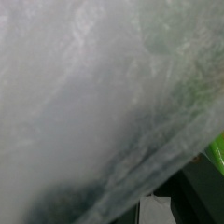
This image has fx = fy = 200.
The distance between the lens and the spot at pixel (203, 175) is 2.4 inches.
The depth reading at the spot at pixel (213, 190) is 2.1 inches.
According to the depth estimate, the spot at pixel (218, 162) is 4.6 inches from the camera.
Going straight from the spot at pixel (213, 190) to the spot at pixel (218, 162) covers 2.9 inches.
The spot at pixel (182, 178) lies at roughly 2.4 inches from the camera.
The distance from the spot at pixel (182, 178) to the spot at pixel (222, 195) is 0.5 inches.
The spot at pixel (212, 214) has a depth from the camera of 1.8 inches.
